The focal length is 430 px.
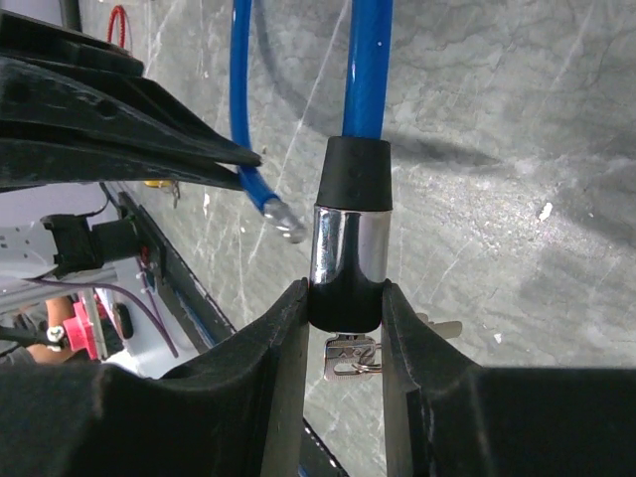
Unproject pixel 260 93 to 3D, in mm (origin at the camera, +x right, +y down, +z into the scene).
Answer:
(-42, -108, 328)

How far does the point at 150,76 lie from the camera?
520mm

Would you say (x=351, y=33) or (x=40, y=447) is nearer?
(x=40, y=447)

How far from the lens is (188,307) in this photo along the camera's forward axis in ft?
2.002

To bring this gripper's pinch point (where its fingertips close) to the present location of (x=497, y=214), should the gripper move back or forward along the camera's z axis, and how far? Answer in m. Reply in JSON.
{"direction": "forward", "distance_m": 0.037}

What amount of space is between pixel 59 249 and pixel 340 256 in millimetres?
603

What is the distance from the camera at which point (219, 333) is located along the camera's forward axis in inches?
21.15

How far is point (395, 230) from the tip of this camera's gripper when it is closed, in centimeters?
10.2

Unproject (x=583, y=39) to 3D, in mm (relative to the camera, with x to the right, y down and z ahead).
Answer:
(93, -70, 141)

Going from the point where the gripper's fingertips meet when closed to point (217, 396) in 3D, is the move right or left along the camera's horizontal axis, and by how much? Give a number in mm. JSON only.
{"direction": "left", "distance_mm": 22}

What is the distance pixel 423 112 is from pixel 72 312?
172.8 centimetres

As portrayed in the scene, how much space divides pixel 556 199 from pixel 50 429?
175 mm

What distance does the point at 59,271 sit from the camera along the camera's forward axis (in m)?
0.619

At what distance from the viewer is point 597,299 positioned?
0.157 meters

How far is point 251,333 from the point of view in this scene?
0.322 feet

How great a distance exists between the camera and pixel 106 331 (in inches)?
64.32

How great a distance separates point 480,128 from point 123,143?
0.538 ft

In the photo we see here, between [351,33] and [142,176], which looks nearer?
[351,33]

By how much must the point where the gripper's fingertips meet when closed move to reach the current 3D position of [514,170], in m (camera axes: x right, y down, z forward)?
(0.073, -0.047, 0.025)

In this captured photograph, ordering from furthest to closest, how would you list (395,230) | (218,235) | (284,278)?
(218,235) → (284,278) → (395,230)

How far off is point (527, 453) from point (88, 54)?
0.245 m

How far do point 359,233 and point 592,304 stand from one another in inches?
4.09

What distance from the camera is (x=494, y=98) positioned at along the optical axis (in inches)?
6.86

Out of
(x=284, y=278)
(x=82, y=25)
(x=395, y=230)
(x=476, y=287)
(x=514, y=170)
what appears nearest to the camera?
(x=514, y=170)

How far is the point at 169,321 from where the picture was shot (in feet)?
2.369

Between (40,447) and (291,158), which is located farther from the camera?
(291,158)

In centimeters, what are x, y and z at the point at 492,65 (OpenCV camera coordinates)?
(7.2, -7.2, 17.2)
